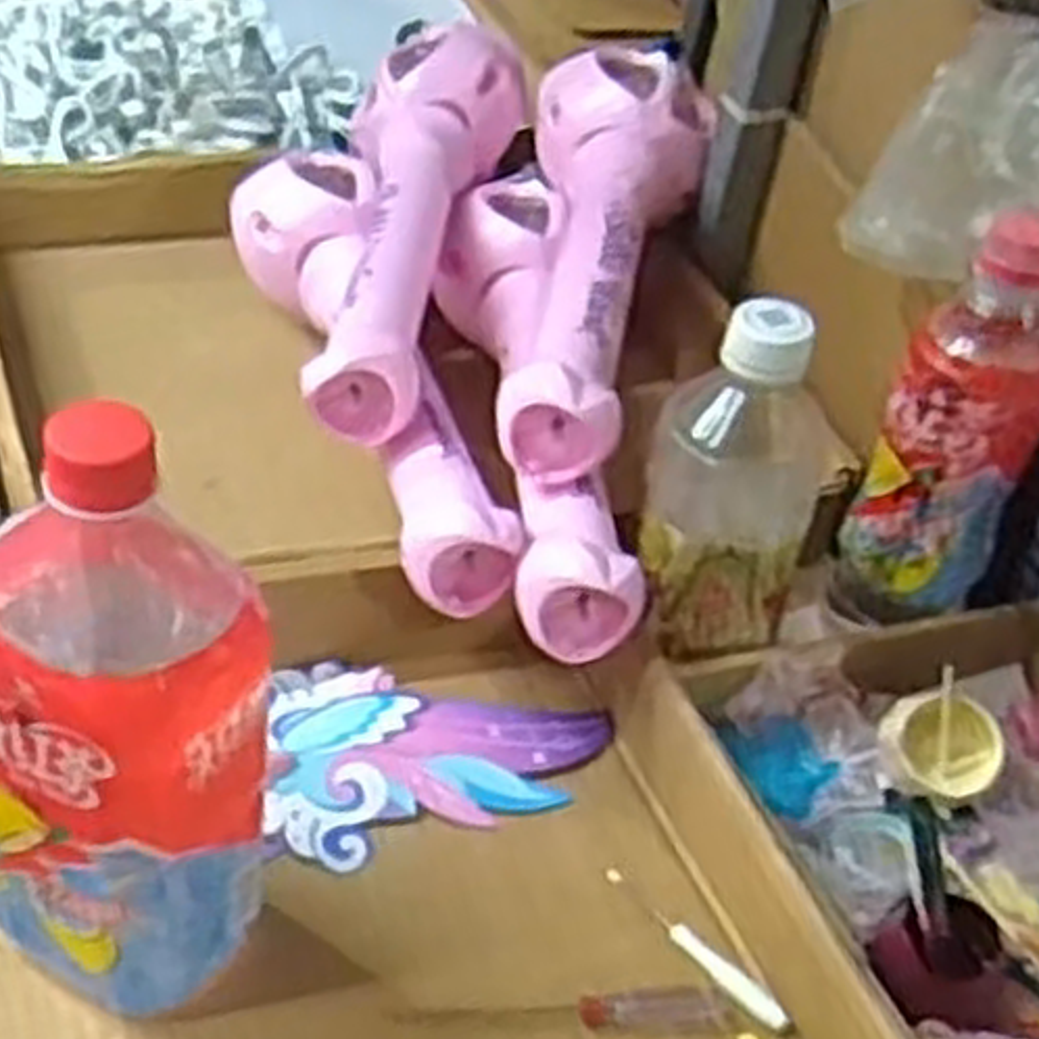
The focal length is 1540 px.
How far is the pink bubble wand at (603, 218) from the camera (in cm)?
73.7
